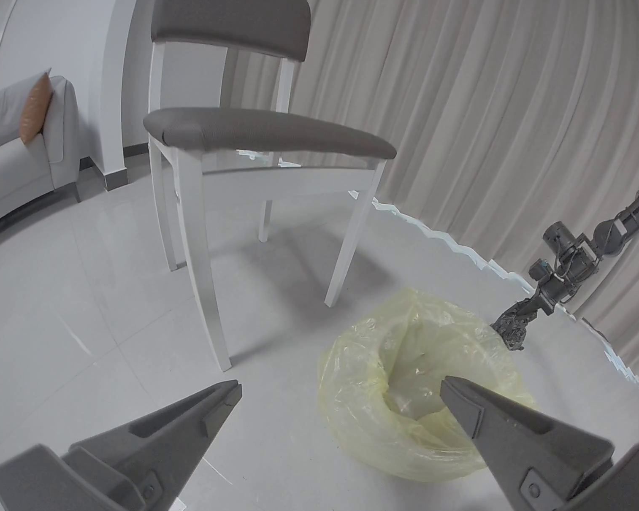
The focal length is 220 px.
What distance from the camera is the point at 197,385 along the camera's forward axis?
37.3cm

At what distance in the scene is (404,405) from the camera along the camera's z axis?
14.71 inches

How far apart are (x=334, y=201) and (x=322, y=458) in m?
1.26

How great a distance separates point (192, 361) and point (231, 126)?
0.46 meters

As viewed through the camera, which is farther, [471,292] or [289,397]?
[471,292]

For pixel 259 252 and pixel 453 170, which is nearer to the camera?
pixel 259 252

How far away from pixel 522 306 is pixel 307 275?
61.4 centimetres

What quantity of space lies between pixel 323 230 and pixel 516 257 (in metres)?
1.18

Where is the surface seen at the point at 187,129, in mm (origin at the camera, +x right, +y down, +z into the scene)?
(-118, -113, 166)

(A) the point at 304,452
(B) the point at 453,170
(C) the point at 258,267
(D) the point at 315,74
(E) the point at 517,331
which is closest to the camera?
(A) the point at 304,452

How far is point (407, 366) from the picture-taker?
36.8 cm

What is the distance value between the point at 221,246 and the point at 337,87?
1349 mm

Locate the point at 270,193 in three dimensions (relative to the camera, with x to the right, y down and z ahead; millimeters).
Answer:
(-63, -80, 279)

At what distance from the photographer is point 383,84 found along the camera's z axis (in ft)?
3.81

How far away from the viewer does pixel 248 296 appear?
1.962ft

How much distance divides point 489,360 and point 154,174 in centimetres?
77.8

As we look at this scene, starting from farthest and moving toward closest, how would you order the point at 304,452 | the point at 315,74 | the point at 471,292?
the point at 315,74
the point at 471,292
the point at 304,452

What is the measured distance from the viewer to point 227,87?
1.77 metres

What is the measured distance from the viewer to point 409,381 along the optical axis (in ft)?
1.26

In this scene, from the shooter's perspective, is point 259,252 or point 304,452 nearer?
point 304,452

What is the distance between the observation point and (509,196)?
0.97 m

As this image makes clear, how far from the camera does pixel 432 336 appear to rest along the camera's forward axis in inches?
12.40

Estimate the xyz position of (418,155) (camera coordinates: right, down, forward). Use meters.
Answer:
(0.597, -0.624, 1.216)
